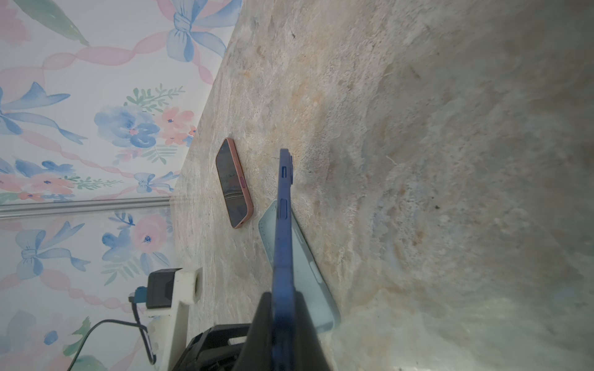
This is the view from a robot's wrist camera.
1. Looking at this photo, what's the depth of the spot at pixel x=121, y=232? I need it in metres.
about 0.780 metres
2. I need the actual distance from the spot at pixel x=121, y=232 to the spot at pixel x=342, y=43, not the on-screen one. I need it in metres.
about 0.924 metres
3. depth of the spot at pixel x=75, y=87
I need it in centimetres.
about 41.7 centimetres
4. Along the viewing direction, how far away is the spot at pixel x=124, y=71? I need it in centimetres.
about 41.9 centimetres
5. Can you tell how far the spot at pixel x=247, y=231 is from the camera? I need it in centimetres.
about 35.4 centimetres
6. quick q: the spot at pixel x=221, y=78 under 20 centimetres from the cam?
no
